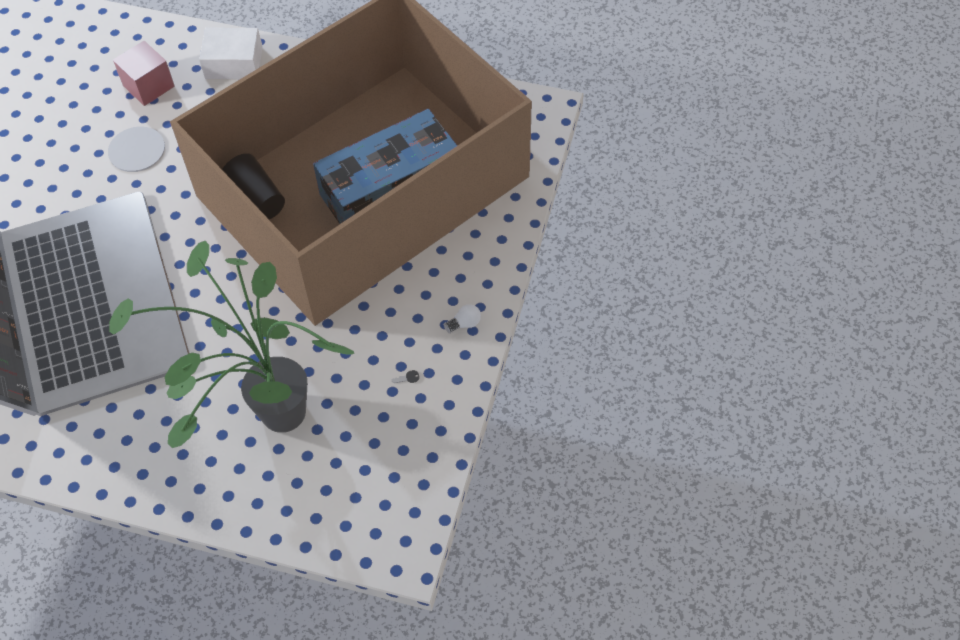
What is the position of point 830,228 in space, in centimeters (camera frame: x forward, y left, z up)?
(256.8, -73.5, 19.2)

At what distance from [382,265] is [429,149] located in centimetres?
18.7

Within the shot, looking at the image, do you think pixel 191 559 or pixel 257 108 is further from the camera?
pixel 191 559

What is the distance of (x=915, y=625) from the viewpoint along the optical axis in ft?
6.989

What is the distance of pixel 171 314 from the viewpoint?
1.710 m

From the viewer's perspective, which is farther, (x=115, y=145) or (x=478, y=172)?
(x=115, y=145)

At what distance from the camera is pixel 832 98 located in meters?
2.752

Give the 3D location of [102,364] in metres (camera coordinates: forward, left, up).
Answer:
(1.669, 0.514, -0.061)

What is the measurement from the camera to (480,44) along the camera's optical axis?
2853 mm

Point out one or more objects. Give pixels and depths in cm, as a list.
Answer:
- box [379,163]: 175.7 cm
- laptop [77,303]: 172.0 cm

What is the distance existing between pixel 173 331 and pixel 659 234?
3.934 feet

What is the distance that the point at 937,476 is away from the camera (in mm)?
2274

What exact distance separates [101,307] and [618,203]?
1238mm

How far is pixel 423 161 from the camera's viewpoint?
1.757m

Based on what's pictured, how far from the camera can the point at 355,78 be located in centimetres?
188.8

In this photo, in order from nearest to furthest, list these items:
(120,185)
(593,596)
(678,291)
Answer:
(120,185) → (593,596) → (678,291)

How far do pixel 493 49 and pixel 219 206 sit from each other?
4.127 feet

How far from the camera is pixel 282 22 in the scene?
2899 mm
